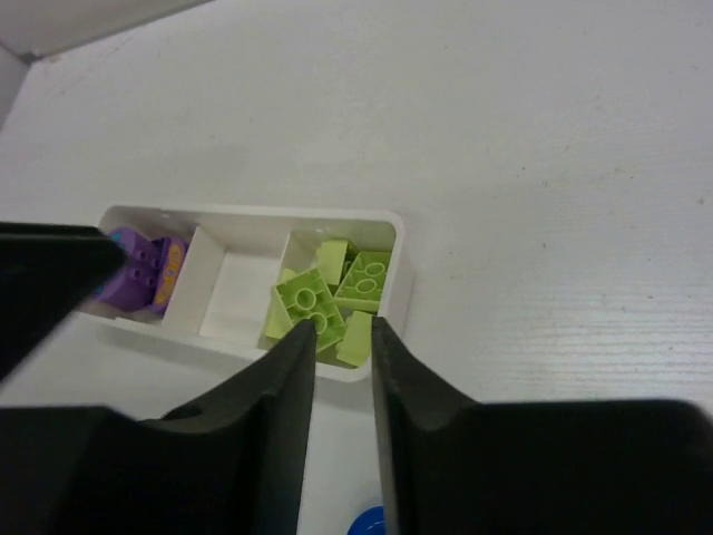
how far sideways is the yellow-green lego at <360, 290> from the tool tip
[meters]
Right by 0.007 m.
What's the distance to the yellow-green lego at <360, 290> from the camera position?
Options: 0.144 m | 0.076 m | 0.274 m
0.274 m
